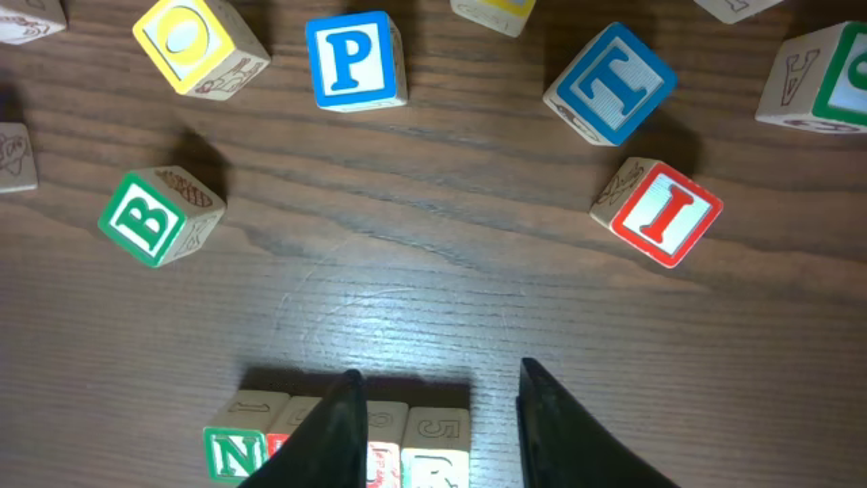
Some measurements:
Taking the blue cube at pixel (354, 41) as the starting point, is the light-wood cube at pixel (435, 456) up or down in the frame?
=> down
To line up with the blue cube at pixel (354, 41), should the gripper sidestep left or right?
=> left
